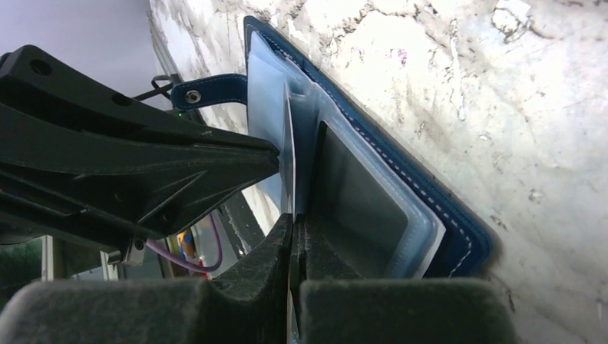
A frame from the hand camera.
**distance from camera to the spot at pixel (248, 44)?
a. 18.8 centimetres
b. 10.2 centimetres
c. 64.3 centimetres
d. 34.8 centimetres**
a

**How far is the spot at pixel (90, 321) away from the spot at pixel (289, 256)?
a. 6.9 centimetres
b. 3.7 centimetres**
a

**Does the spot at pixel (90, 321) or the spot at pixel (289, 256) sit farther from the camera?
a. the spot at pixel (289, 256)
b. the spot at pixel (90, 321)**
a

**Give the depth of the spot at pixel (212, 178) relative to the camera.
a. 28.0 centimetres
b. 17.3 centimetres**
b

**Estimate depth: the spot at pixel (517, 170).
a. 7.4 centimetres
b. 3.5 centimetres**
a

**Which object has the greater depth, the spot at pixel (529, 143) or the spot at pixel (242, 196)?
a. the spot at pixel (242, 196)
b. the spot at pixel (529, 143)**
a

